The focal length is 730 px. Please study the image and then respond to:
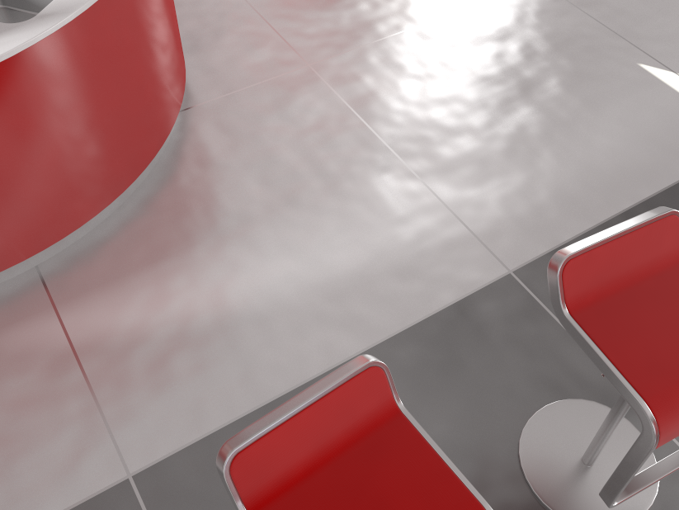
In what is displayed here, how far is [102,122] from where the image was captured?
2588 millimetres

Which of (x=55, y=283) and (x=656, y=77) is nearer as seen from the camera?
(x=55, y=283)

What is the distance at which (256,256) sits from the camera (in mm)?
2783

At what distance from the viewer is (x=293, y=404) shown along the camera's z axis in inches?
57.0

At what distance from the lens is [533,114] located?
10.9 ft

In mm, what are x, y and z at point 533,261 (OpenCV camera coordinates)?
(737, 23, 2779)

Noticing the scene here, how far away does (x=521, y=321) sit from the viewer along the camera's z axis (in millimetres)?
2603

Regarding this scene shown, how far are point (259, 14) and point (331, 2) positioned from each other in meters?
0.40

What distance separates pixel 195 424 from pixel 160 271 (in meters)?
0.65

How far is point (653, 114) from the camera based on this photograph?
131 inches

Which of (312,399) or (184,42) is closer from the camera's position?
(312,399)

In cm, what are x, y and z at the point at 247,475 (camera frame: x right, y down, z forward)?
(-17, 42, 141)

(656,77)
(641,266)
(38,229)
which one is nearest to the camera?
(641,266)

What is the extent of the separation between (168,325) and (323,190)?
857 millimetres

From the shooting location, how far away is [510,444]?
7.58 feet

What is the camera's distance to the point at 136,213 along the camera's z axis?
292cm

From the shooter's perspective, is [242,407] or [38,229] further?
[38,229]

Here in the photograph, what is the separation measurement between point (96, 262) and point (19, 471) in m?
0.82

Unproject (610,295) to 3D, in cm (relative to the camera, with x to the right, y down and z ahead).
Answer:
(65, 10, 176)

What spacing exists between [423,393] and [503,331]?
0.39 metres

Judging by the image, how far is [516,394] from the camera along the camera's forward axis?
242cm

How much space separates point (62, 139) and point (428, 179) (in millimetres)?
1438

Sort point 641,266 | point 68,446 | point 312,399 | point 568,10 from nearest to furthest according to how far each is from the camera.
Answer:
point 312,399 < point 641,266 < point 68,446 < point 568,10
